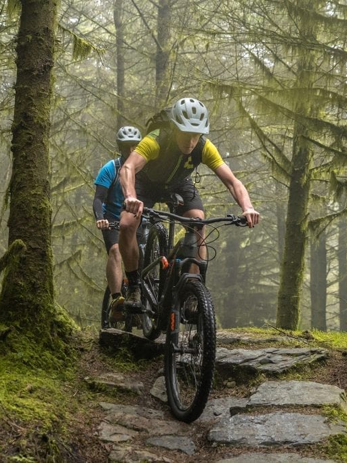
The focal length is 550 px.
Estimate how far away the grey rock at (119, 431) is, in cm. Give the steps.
Edge pixels: (98, 426), (136, 436)
Physical size ≈ 31.0 cm
Size in pixels = √((136 - 98)² + (436 - 426)²) = 39 px
Depth = focal length × physical size / size in pixels = 550 × 31.0 / 39 = 437.2 cm
